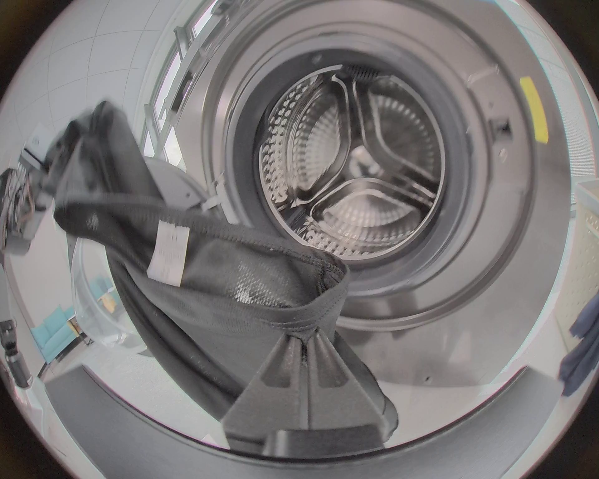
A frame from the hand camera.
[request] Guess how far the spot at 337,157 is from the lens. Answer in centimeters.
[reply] 41
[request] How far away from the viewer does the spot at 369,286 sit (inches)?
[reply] 8
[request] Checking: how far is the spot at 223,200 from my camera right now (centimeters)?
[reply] 29
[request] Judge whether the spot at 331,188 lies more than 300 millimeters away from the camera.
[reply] Yes
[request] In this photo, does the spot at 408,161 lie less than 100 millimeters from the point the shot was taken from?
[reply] No
